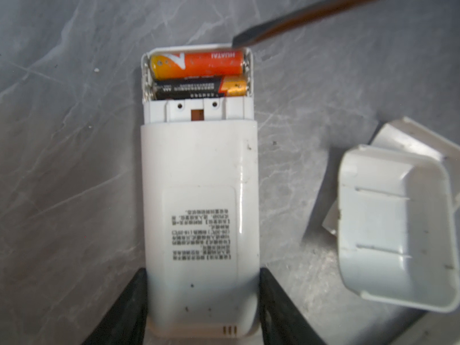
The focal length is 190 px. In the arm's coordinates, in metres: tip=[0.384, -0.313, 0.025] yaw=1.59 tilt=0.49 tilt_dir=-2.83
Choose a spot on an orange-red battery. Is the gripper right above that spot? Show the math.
Orange-red battery: at (197, 63)
Spot straight below the gripper: (202, 280)
Error right in the image ≈ -0.001 m
Error up in the image ≈ 0.096 m
Image right, in the arm's axes = (cos(yaw), sin(yaw)) = (cos(1.59), sin(1.59)) = (-0.019, 1.000)
Image up, in the arm's axes = (-sin(yaw), cos(yaw)) = (-1.000, -0.019)
Move = error right × image right + error up × image up = -0.001 × (-0.019, 1.000) + 0.096 × (-1.000, -0.019) = (-0.096, -0.003) m
Goal = tip + move = (0.384, -0.313) + (-0.096, -0.003) = (0.288, -0.316) m
Distance to move = √((-0.096)² + (-0.003)²) = 0.096 m
Lined up (within 0.02 m)? 0.096 ≥ 0.02, so no
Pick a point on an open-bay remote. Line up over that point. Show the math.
Open-bay remote: at (199, 185)
Spot straight below the gripper: (202, 280)
Error right in the image ≈ 0.000 m
Error up in the image ≈ 0.044 m
Image right, in the arm's axes = (cos(yaw), sin(yaw)) = (cos(1.59), sin(1.59)) = (-0.019, 1.000)
Image up, in the arm's axes = (-sin(yaw), cos(yaw)) = (-1.000, -0.019)
Move = error right × image right + error up × image up = 0.000 × (-0.019, 1.000) + 0.044 × (-1.000, -0.019) = (-0.044, -0.001) m
Goal = tip + move = (0.384, -0.313) + (-0.044, -0.001) = (0.340, -0.314) m
Distance to move = √((-0.044)² + (-0.001)²) = 0.044 m
Already lined up (within 0.02 m)? 0.044 ≥ 0.02, so no
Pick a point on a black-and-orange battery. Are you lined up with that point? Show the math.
Black-and-orange battery: at (188, 87)
Spot straight below the gripper: (202, 280)
Error right in the image ≈ -0.005 m
Error up in the image ≈ 0.086 m
Image right, in the arm's axes = (cos(yaw), sin(yaw)) = (cos(1.59), sin(1.59)) = (-0.019, 1.000)
Image up, in the arm's axes = (-sin(yaw), cos(yaw)) = (-1.000, -0.019)
Move = error right × image right + error up × image up = -0.005 × (-0.019, 1.000) + 0.086 × (-1.000, -0.019) = (-0.086, -0.007) m
Goal = tip + move = (0.384, -0.313) + (-0.086, -0.007) = (0.298, -0.320) m
Distance to move = √((-0.086)² + (-0.007)²) = 0.086 m
Lined up (within 0.02 m)? 0.086 ≥ 0.02, so no
